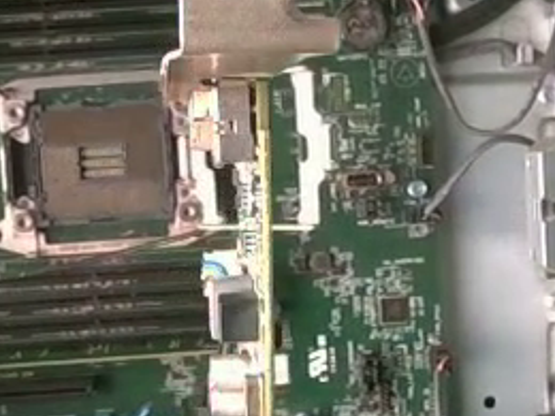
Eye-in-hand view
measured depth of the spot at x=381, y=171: 36.7 cm
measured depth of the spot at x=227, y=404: 15.6 cm
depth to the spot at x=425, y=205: 37.2 cm
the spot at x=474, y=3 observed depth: 38.6 cm
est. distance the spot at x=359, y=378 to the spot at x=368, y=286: 4.0 cm
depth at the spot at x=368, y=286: 37.2 cm
